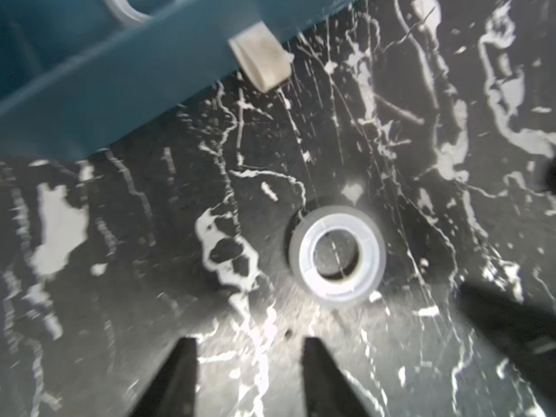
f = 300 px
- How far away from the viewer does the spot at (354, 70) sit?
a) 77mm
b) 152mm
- b
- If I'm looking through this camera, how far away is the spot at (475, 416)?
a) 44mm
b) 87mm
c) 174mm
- c
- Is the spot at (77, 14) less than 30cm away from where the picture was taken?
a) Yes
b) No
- a
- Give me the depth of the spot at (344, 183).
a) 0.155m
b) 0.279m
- a
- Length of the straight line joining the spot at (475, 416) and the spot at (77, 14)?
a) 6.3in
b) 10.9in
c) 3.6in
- b
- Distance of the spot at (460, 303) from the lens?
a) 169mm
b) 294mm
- a
